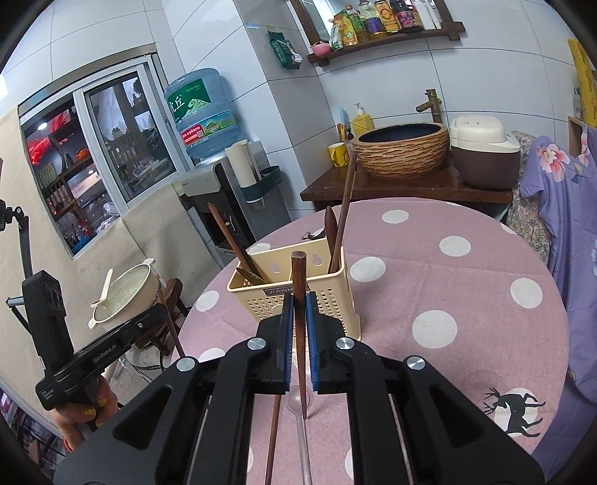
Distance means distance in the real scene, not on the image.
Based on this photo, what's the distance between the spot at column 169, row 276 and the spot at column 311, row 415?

I'd say 98.4 cm.

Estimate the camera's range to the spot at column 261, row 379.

It's roughly 6.0 cm from the lens.

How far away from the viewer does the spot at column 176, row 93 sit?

Close to 67.5 cm.

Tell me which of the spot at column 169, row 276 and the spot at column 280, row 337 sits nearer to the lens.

The closer one is the spot at column 280, row 337.

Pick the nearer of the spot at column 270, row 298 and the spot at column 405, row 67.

the spot at column 270, row 298

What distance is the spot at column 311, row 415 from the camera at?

That's 23.5 cm.

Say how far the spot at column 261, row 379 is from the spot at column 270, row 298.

Approximately 20.5 cm.

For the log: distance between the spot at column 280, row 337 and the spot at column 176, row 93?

98.6 cm or so.

